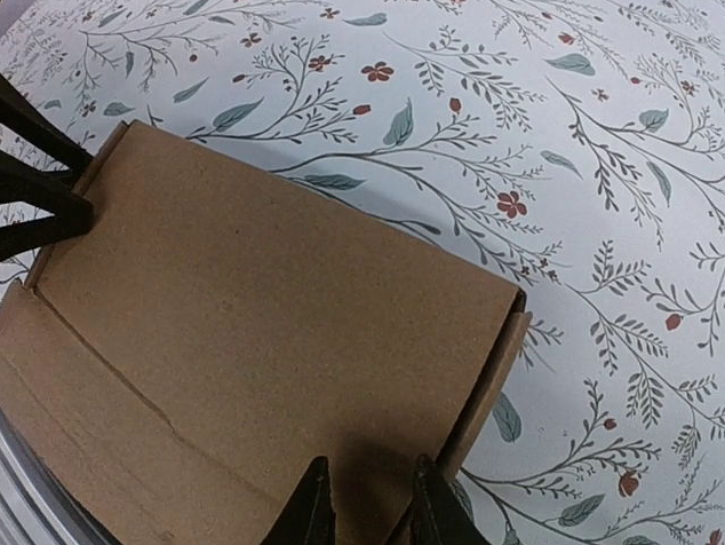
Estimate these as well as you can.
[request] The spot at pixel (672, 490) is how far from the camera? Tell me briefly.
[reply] The depth of the spot at pixel (672, 490) is 12.5 centimetres.
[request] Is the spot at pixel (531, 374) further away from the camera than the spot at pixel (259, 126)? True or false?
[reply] False
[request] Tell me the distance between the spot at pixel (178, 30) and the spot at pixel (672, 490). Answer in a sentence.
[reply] The 3D distance between the spot at pixel (178, 30) and the spot at pixel (672, 490) comes to 42.1 centimetres.
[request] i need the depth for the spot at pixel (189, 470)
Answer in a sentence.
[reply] The scene depth at the spot at pixel (189, 470) is 10.3 centimetres.
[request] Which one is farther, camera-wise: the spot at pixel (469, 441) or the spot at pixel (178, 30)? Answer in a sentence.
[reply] Of the spot at pixel (469, 441) and the spot at pixel (178, 30), the more remote from the camera is the spot at pixel (178, 30).
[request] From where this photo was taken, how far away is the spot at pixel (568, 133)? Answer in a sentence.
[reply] Along the camera's viewing axis, the spot at pixel (568, 133) is 17.9 centimetres out.
